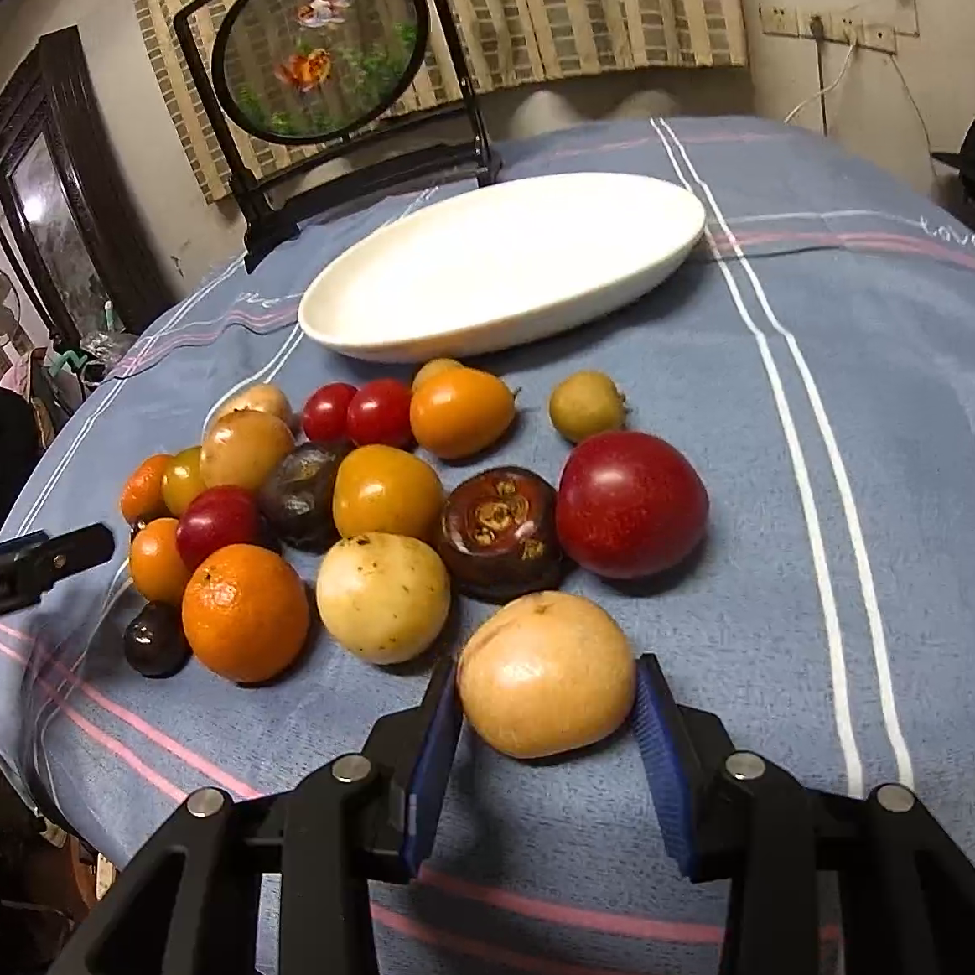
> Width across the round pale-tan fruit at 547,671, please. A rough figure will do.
roughly 4 centimeters
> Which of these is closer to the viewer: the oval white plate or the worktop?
the worktop
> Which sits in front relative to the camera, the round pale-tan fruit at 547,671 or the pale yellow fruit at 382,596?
the round pale-tan fruit
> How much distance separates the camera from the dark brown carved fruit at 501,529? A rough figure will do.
roughly 15 centimeters
